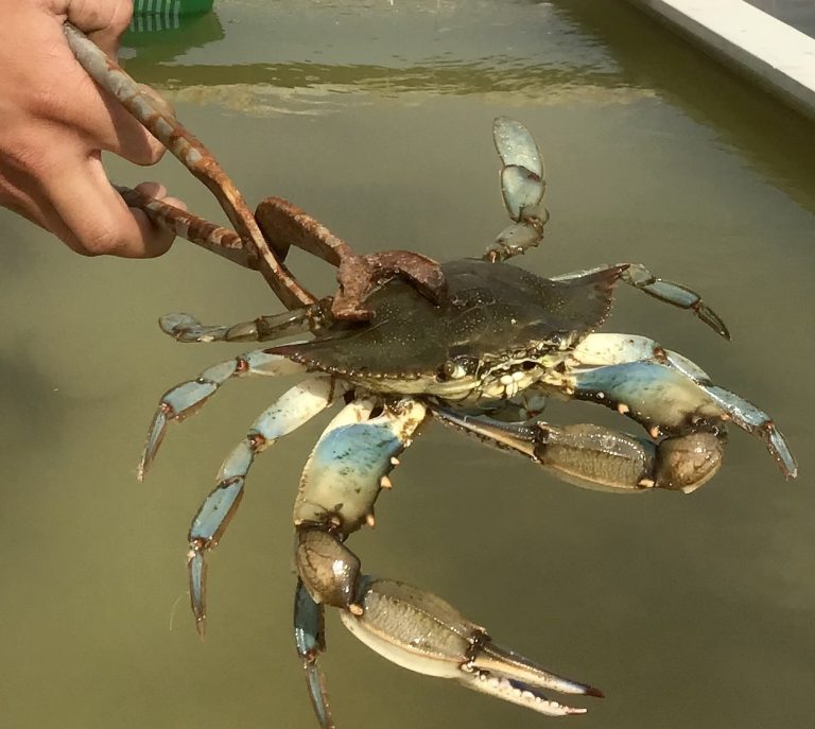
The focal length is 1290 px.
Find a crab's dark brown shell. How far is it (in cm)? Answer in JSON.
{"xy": [458, 323], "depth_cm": 55.2}
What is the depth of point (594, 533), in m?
0.691
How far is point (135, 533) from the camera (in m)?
0.703
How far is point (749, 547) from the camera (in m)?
0.676
